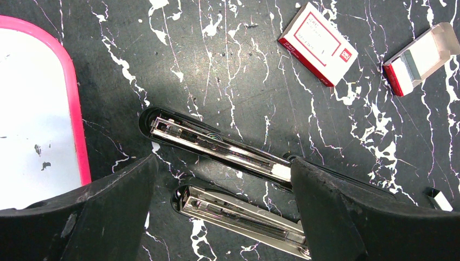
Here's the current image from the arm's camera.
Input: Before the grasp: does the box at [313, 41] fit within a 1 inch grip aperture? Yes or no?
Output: no
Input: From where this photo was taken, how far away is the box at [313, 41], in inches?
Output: Relative to the camera, the box at [313, 41] sits at a depth of 8.1 inches.
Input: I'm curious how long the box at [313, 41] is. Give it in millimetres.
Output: The estimated length of the box at [313, 41] is 69 millimetres.
